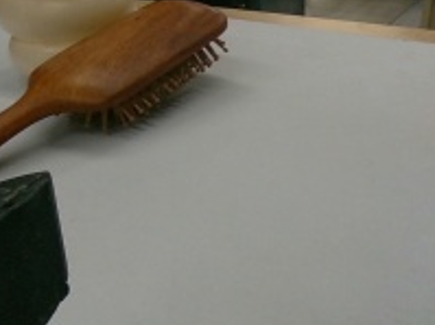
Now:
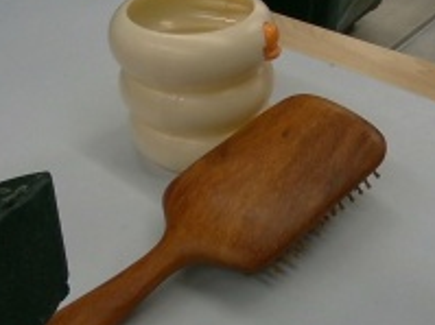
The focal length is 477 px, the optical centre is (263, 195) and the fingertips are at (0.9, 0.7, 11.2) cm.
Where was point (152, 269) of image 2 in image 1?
[10, 116]
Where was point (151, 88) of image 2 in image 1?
out of view
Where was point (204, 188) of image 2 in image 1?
[60, 59]
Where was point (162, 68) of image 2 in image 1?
out of view
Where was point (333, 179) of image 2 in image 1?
[175, 39]
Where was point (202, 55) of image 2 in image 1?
out of view
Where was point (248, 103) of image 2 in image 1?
[108, 10]
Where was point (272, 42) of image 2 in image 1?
out of view
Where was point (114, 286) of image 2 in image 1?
out of view
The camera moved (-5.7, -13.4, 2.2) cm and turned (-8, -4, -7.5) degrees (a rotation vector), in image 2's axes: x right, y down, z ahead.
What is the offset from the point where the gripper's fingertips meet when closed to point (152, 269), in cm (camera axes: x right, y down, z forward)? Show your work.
In image 1: (10, 116)
Lens distortion: small
Corrected for the turn = (10, 116) rotated by (8, 4, 7.5) degrees = (59, 19)
Parallax in y = 19 − 269 = -250 px
Pixels from centre = 19 − 195 = -176 px
Depth = (focal length × move down − pixels from centre × move ahead) / parallax = (477 × (-13.4) − (-176) × 2.2) / (-250) = (-6391.8 − (-387.2)) / (-250) = -6004.6 / (-250) = 24.0 cm
Right of the camera = (x − centre x) × depth / focal length = (152 − 263) × 24.0 / 477 = -5.6 cm
Down from the camera = (y − centre y) × depth / focal length = (269 − 195) × 24.0 / 477 = 3.7 cm
From the fingertips = (right, down, depth) − fingertips = (-5.6, 3.7, 24.0) − (0.9, 0.7, 11.2) = (-6.5, 3.0, 12.8) cm
Between the fingers? no
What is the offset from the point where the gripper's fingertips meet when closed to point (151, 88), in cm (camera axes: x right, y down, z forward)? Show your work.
In image 1: out of view, so can't triangulate
Estimated depth ≈ 28.7 cm
Right of the camera = (x − centre x) × depth / focal length = (151 − 263) × 28.7 / 477 = -6.7 cm
Down from the camera = (y − centre y) × depth / focal length = (88 − 195) × 28.7 / 477 = -6.4 cm
From the fingertips = (right, down, depth) − fingertips = (-6.7, -6.4, 28.7) − (0.9, 0.7, 11.2) = (-7.6, -7.1, 17.5) cm
Between the fingers? no
